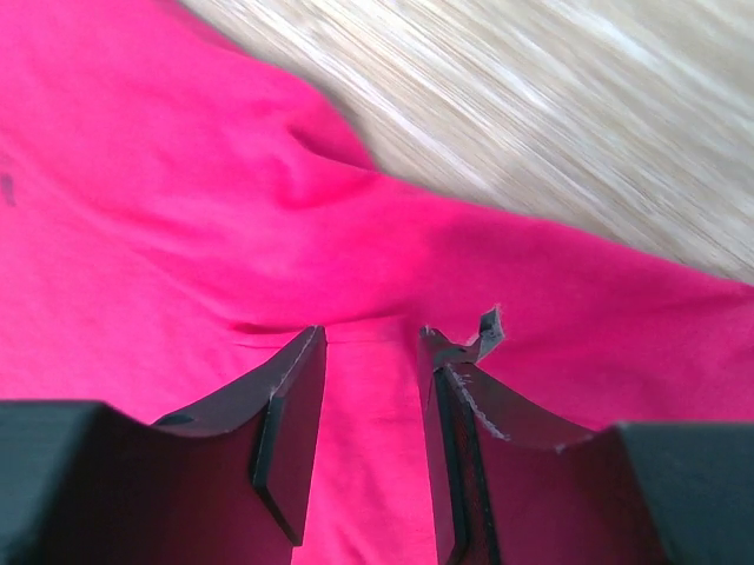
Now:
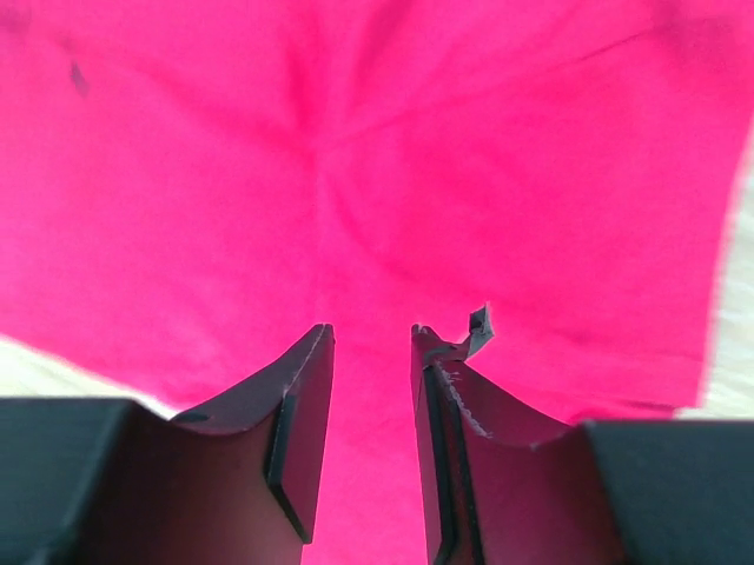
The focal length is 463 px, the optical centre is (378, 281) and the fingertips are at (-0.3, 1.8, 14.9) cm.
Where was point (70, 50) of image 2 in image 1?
[3, 164]
